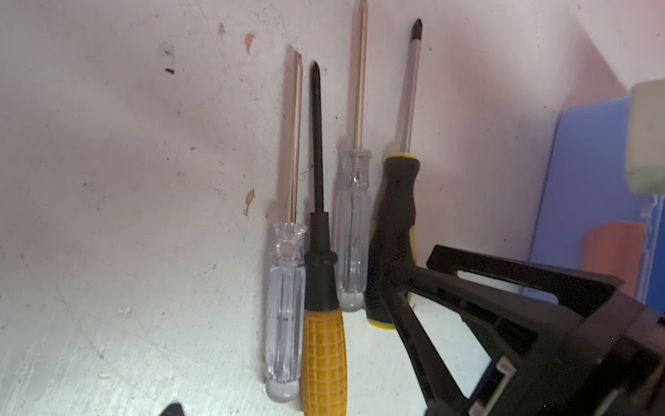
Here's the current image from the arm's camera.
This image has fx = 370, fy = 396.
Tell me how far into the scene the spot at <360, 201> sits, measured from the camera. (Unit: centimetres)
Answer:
Roughly 18.7 cm from the viewpoint.
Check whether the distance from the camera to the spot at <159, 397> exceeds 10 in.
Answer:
no
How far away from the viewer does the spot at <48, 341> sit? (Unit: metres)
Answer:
That's 0.120 m.
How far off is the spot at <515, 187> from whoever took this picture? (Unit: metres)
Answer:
Roughly 0.288 m.
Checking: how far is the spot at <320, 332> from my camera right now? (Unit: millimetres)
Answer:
About 167 mm.
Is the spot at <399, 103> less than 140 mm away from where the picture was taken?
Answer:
no
